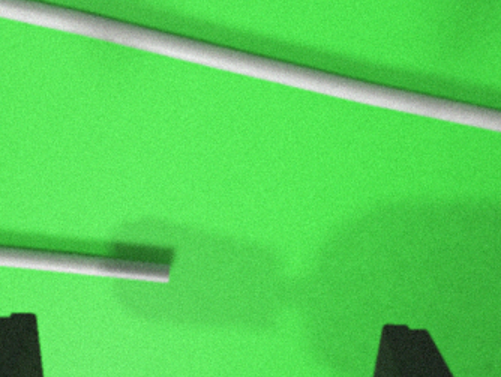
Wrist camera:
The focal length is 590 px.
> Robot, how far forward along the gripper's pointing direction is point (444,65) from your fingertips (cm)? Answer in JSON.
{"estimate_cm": 5.4}
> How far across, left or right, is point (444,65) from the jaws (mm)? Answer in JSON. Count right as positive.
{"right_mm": 62}
